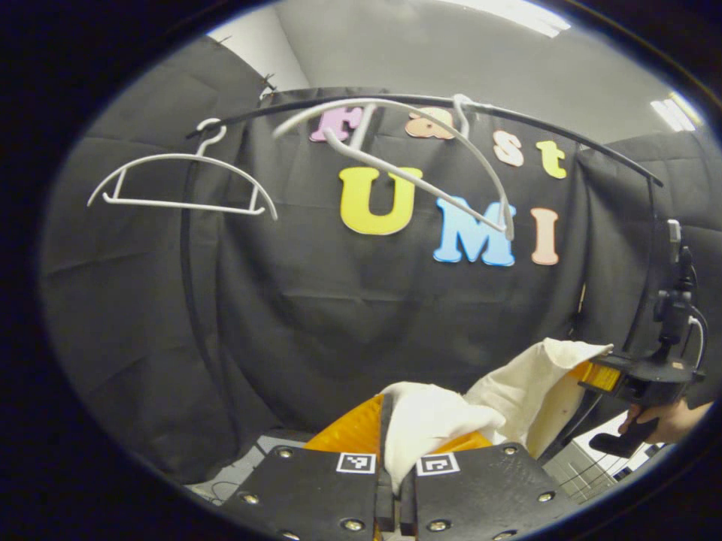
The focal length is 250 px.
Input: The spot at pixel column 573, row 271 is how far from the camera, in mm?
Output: 772 mm
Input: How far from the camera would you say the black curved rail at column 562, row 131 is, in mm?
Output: 213 mm
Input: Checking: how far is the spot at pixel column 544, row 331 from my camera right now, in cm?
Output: 81.2 cm
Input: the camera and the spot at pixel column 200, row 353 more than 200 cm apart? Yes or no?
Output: No
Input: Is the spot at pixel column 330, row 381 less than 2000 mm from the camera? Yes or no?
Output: Yes
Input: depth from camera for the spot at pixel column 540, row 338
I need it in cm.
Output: 81.2 cm
